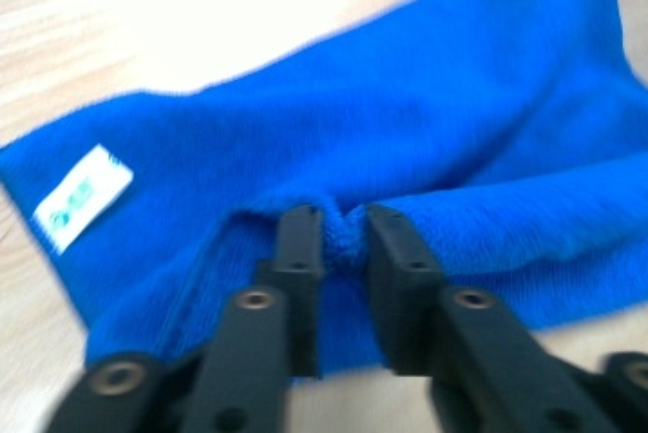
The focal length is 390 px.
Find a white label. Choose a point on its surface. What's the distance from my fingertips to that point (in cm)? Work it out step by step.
Where the fingertips would meet: at (332, 241), depth ≈ 11.4 cm
White label: at (82, 194), depth ≈ 13.0 cm
Forward = object depth - fingertip depth = 13.0 - 11.4 = 1.6 cm
Right of the fingertips ≈ -8.2 cm
Down from the fingertips ≈ -1.4 cm
Straight-line distance = √(forward² + right² + down²) = √(1.6² + (-8.2)² + (-1.4)²) = 8.5 cm
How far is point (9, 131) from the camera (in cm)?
15.9
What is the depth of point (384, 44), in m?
0.195
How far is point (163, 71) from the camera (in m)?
0.183
